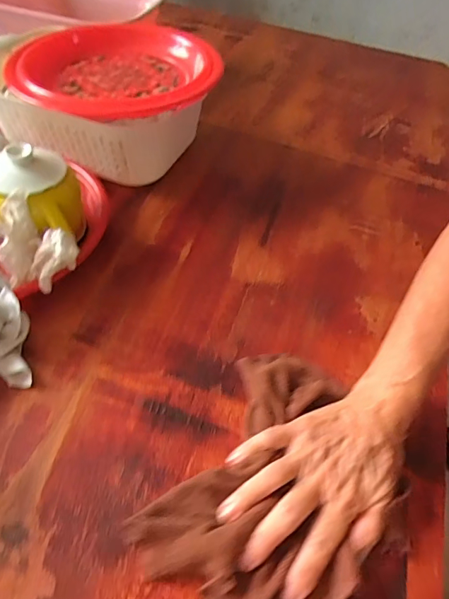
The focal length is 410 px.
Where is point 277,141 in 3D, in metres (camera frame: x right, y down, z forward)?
(0.081, -0.242, 0.632)

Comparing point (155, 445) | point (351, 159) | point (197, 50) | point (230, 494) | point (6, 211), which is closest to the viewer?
point (230, 494)

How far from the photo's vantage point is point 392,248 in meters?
0.522

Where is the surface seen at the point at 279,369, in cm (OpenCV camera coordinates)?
(5.1, 6.6, 38.0)

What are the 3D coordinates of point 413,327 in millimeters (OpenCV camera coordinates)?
(149, 23, 322)

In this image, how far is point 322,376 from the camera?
1.309 feet

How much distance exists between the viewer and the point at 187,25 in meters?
0.915

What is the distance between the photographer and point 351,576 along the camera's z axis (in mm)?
288

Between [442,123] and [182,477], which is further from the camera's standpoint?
[442,123]

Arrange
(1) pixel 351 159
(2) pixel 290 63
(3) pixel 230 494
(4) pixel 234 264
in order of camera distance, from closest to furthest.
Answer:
(3) pixel 230 494
(4) pixel 234 264
(1) pixel 351 159
(2) pixel 290 63

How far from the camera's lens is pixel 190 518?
0.303 metres

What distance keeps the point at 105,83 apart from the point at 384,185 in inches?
16.00

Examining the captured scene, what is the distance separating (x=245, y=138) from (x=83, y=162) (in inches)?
9.76

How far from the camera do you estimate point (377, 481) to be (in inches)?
12.27

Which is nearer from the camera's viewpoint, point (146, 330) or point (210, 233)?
point (146, 330)

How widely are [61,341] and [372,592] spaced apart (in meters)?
0.334

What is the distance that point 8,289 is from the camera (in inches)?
14.25

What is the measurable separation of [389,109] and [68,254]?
0.634 meters

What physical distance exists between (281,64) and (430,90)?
290 millimetres

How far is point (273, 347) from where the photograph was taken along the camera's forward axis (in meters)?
0.413

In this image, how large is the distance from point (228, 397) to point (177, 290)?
0.138 meters

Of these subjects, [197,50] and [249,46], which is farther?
[249,46]

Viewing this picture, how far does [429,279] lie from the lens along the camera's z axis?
318 mm
